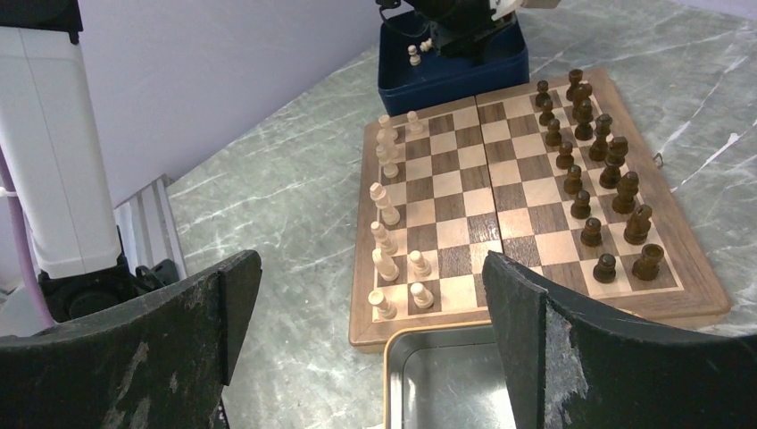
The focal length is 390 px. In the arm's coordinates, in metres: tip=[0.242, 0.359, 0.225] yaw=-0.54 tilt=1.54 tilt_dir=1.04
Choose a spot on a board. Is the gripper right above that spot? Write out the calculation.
Board: at (479, 198)
Going straight down, the gripper lands at: (461, 394)
Gap right in the picture ~ 0.043 m
Gap up in the picture ~ 0.170 m
Picture right, in the arm's axes = (cos(yaw), sin(yaw)) = (cos(-0.54), sin(-0.54)) = (0.858, -0.514)
Picture up, in the arm's axes = (-sin(yaw), cos(yaw)) = (0.514, 0.858)
Move = gap right * picture right + gap up * picture up = 0.043 * (0.858, -0.514) + 0.170 * (0.514, 0.858) = (0.124, 0.124) m
Target = tip + move = (0.242, 0.359) + (0.124, 0.124) = (0.366, 0.483) m
Distance to move = sqrt(0.124**2 + 0.124**2) = 0.175 m
Lined up (within 0.02 m)? 0.175 >= 0.02, so no
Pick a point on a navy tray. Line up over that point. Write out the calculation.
Navy tray: at (445, 79)
Going straight down, the gripper lands at: (461, 394)
Gap right in the picture ~ 0.031 m (measured in the arm's xy plane; from this camera angle, the point appears left of the landing spot)
Gap up in the picture ~ 0.331 m
Picture right, in the arm's axes = (cos(yaw), sin(yaw)) = (cos(-0.54), sin(-0.54)) = (0.858, -0.514)
Picture up, in the arm's axes = (-sin(yaw), cos(yaw)) = (0.514, 0.858)
Move = gap right * picture right + gap up * picture up = 0.031 * (0.858, -0.514) + 0.331 * (0.514, 0.858) = (0.197, 0.268) m
Target = tip + move = (0.242, 0.359) + (0.197, 0.268) = (0.439, 0.627) m
Distance to move = sqrt(0.197**2 + 0.268**2) = 0.333 m
Lined up already (within 0.02 m)? 0.333 >= 0.02, so no
